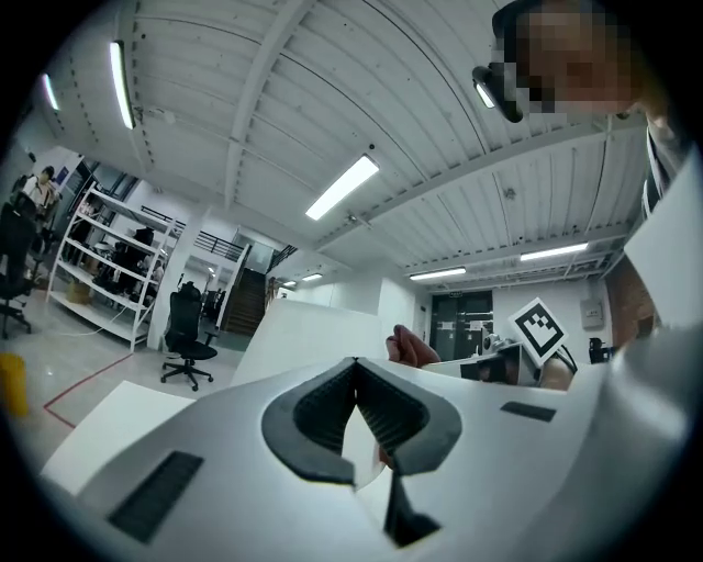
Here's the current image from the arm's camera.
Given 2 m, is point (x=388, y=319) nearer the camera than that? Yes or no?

No

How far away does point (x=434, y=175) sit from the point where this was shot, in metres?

1.620 m

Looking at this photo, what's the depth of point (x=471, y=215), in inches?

80.1 in

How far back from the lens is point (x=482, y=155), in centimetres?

119.0 cm

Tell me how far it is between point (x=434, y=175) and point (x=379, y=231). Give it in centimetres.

136.5 cm

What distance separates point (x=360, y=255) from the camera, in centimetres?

383.6 cm

